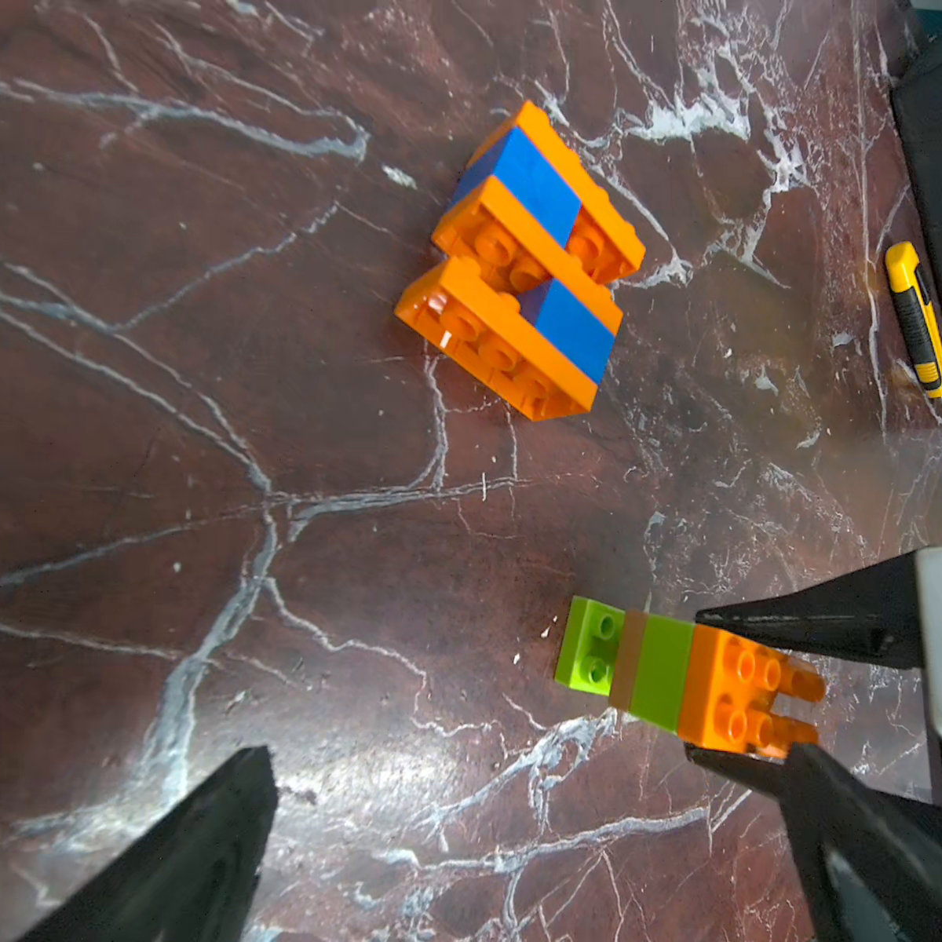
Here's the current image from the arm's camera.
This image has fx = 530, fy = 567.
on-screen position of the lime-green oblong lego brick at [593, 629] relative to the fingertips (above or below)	Above.
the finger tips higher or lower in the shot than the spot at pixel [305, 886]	Higher.
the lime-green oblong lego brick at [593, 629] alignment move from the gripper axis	Right: 26 millimetres and down: 54 millimetres.
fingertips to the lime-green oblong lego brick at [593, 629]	109 millimetres.
